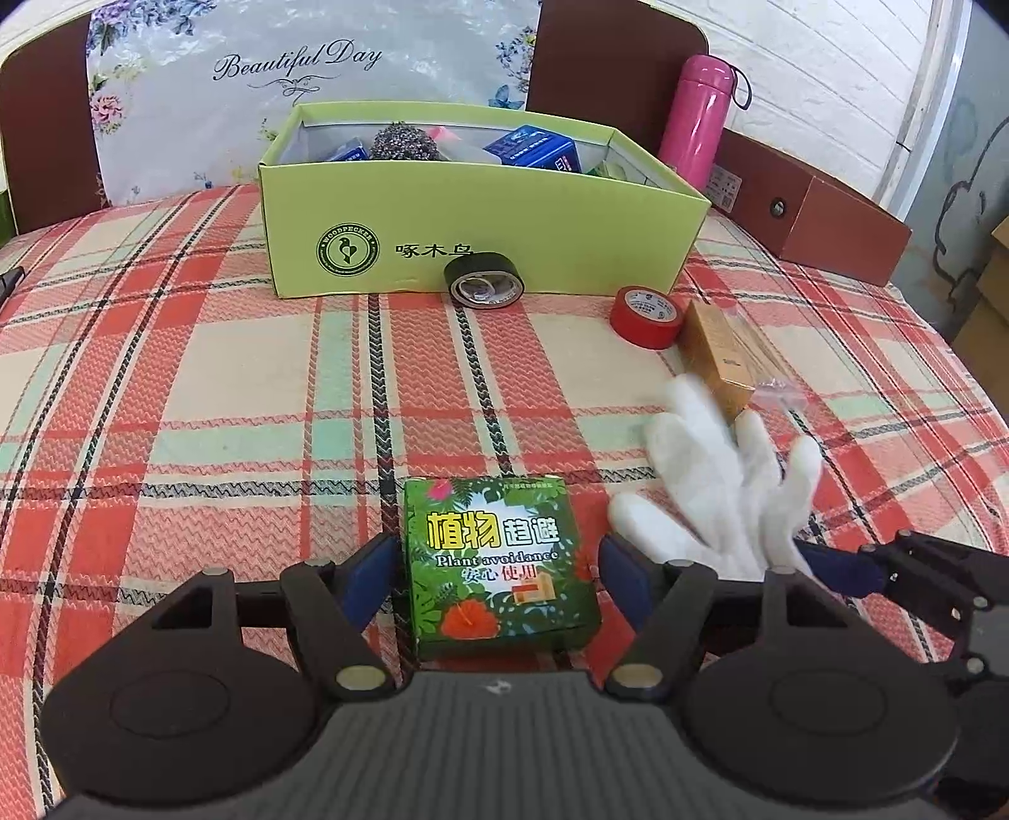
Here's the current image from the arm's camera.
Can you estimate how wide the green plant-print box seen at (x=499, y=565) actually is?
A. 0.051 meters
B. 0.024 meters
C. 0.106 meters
A.
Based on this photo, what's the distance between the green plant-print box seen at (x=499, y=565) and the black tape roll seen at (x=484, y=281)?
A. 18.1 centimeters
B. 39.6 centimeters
A.
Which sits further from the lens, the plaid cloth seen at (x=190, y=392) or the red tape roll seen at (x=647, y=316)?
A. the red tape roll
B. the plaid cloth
A.
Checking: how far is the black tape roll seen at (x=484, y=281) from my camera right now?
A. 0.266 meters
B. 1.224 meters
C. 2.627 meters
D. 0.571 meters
A.
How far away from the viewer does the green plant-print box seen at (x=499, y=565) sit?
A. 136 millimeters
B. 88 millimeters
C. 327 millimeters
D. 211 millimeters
A.
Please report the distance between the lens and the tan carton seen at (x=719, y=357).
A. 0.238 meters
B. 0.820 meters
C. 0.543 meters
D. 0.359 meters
A.
